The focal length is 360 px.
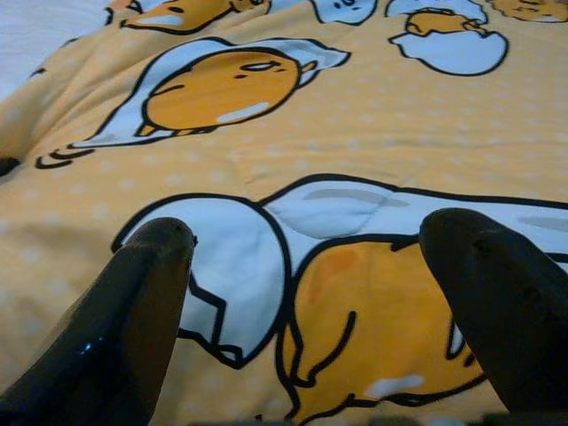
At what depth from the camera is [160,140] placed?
291 millimetres

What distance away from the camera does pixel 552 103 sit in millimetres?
329

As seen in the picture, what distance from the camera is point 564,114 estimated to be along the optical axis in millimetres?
317

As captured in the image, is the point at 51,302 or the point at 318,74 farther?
the point at 318,74

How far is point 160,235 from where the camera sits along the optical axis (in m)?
0.088

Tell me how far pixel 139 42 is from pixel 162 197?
20.2 centimetres

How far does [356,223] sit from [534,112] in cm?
21.3

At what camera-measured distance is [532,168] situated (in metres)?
0.276

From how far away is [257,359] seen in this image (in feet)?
0.720

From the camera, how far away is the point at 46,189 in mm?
260

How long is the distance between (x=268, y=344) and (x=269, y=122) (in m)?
0.185

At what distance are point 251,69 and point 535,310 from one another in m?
0.348

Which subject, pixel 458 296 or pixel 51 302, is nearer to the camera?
pixel 458 296

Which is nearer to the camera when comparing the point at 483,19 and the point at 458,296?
the point at 458,296

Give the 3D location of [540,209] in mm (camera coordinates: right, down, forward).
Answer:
(176, -1, 245)

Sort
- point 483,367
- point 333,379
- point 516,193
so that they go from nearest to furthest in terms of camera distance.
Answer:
point 483,367
point 333,379
point 516,193

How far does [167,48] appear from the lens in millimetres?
378

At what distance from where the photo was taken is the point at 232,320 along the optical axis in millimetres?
221

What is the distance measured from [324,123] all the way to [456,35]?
0.238 meters

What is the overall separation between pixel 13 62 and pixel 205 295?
45.3 centimetres

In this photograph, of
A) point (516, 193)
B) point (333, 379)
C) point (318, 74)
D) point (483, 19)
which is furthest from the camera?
point (483, 19)

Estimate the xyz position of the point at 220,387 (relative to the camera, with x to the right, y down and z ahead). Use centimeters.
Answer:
(-3.9, 10.8, 21.9)

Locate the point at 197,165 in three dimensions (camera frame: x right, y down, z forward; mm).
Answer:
(-68, -35, 282)
